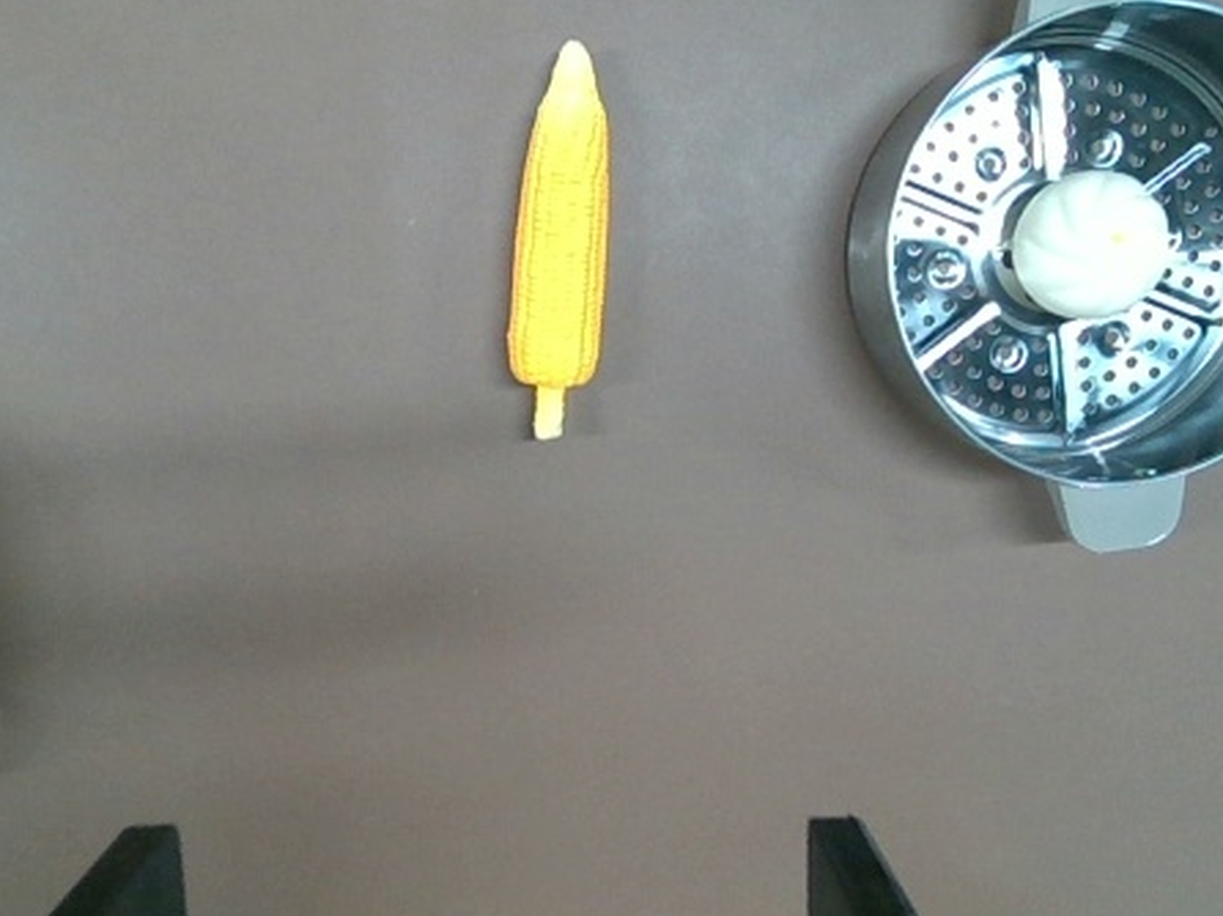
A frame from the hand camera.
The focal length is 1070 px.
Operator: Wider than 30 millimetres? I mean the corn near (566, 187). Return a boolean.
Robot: True
